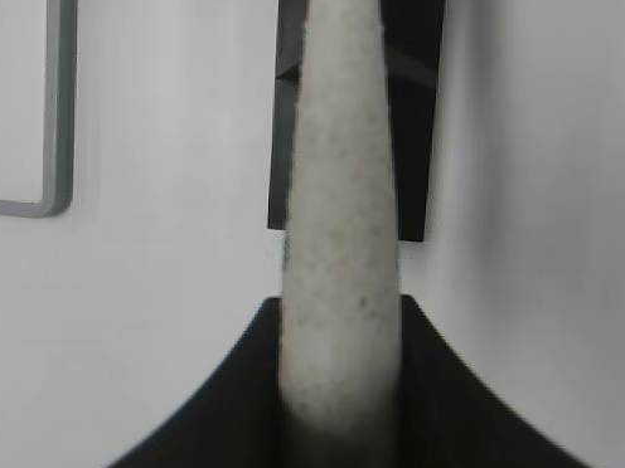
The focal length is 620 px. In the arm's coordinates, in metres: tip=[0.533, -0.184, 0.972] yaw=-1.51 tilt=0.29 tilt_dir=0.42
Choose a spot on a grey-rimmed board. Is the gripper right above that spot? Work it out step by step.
Grey-rimmed board: pixel (57, 126)
Spot straight below the gripper: (340, 345)
Gap right in the picture ≈ -0.154 m
Gap up in the picture ≈ 0.040 m
Picture right, in the arm's axes = (cos(yaw), sin(yaw)) = (cos(-1.51), sin(-1.51)) = (0.061, -0.998)
Picture up, in the arm's axes = (-sin(yaw), cos(yaw)) = (0.998, 0.061)
Move = gap right × picture right + gap up × picture up = -0.154 × (0.061, -0.998) + 0.040 × (0.998, 0.061) = (0.031, 0.156) m
Target = tip + move = (0.533, -0.184) + (0.031, 0.156) = (0.564, -0.028) m
Distance to move = √(0.031² + 0.156²) = 0.159 m
Lined up (within 0.02 m)? 0.159 ≥ 0.02, so no
